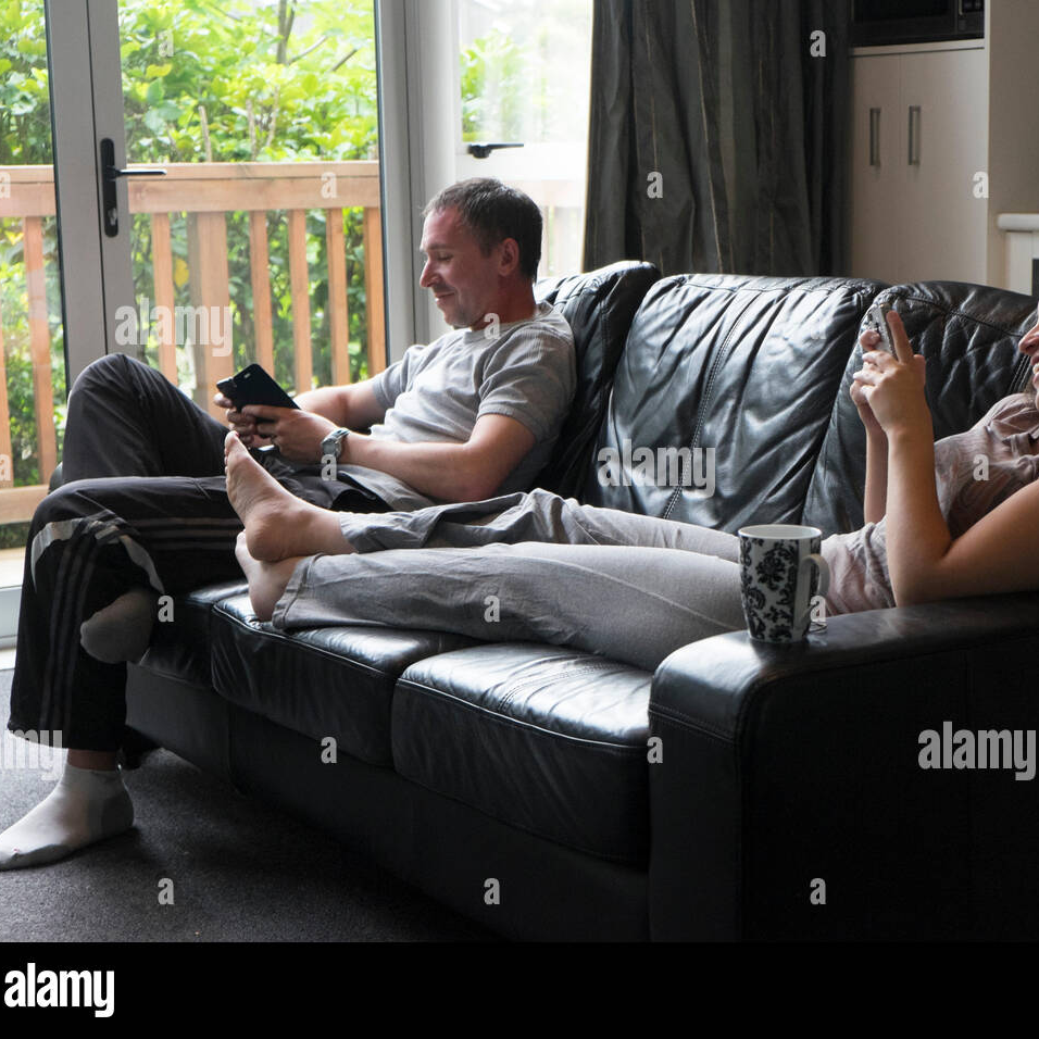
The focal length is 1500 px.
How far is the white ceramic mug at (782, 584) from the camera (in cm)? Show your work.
Edge pixels: (782, 524), (782, 645)
True size ≈ 11.8 cm
Size in pixels = 645 - 524 = 121 px
Depth = focal length * true size / size in pixels = 1500 * 11.8 / 121 = 146.3 cm
